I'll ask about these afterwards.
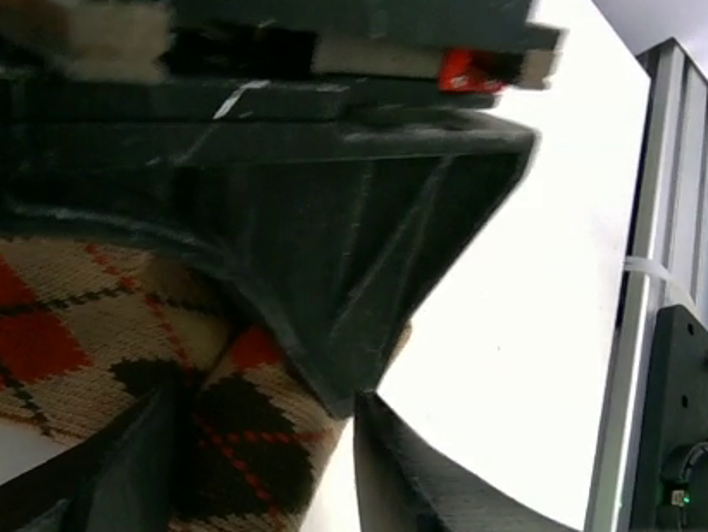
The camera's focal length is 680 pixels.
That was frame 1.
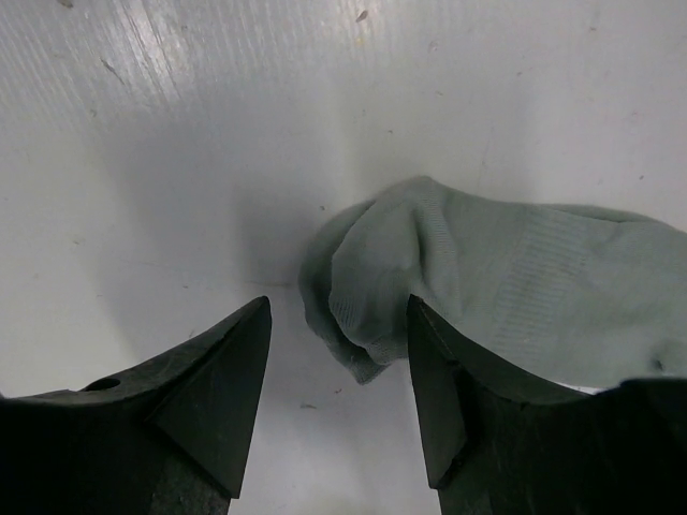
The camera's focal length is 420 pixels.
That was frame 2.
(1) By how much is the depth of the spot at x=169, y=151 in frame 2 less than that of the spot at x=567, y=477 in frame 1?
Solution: 13 centimeters
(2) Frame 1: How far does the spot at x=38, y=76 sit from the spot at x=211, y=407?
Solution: 10 centimeters
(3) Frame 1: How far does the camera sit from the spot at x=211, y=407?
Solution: 15 centimeters
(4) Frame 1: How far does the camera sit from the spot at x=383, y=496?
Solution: 10 centimeters
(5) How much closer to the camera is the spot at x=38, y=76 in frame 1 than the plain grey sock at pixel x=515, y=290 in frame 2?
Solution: 10 centimeters
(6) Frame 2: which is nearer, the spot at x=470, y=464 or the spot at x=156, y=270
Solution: the spot at x=470, y=464
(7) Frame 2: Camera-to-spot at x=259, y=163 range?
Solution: 14 centimeters
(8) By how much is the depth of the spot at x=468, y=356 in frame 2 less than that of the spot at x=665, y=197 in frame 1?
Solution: 29 centimeters
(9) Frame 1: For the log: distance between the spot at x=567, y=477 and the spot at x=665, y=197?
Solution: 19 centimeters
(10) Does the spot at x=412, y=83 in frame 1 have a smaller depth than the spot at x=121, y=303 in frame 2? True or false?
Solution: true
